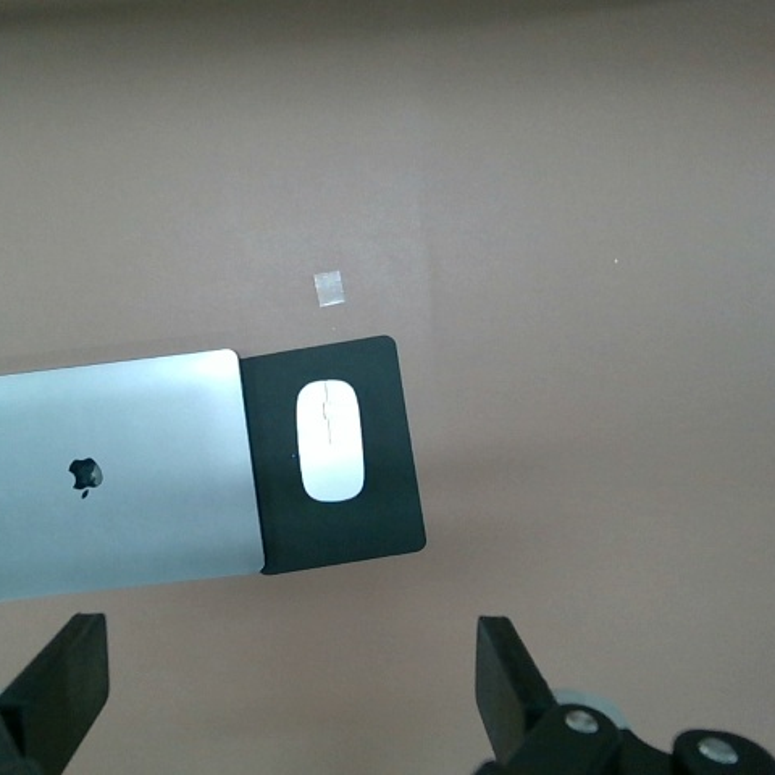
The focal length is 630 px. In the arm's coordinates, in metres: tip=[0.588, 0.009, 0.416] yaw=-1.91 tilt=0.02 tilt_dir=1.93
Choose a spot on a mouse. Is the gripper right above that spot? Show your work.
Mouse: pixel (330, 435)
Going straight down, the gripper lands at: (328, 416)
Offset right in the image ≈ 0.001 m
Offset up in the image ≈ -0.018 m
Image right, in the arm's axes = (cos(yaw), sin(yaw)) = (cos(-1.91), sin(-1.91)) = (-0.333, -0.943)
Image up, in the arm's axes = (-sin(yaw), cos(yaw)) = (0.943, -0.333)
Move = offset right * image right + offset up * image up = 0.001 * (-0.333, -0.943) + (-0.018) * (0.943, -0.333) = (-0.017, 0.005) m
New position = tip + move = (0.588, 0.009) + (-0.017, 0.005) = (0.571, 0.014) m
Distance to move = sqrt((-0.017)^2 + 0.005^2) = 0.018 m
Lined up (within 0.02 m)? 0.018 < 0.02, so yes
